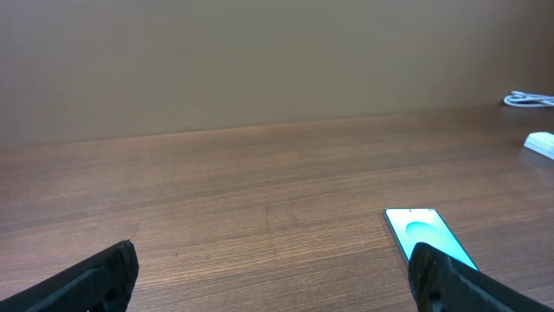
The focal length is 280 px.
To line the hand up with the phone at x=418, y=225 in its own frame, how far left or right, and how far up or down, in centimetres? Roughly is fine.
17 cm to the right, 16 cm down
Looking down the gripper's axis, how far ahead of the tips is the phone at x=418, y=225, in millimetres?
About 201 mm
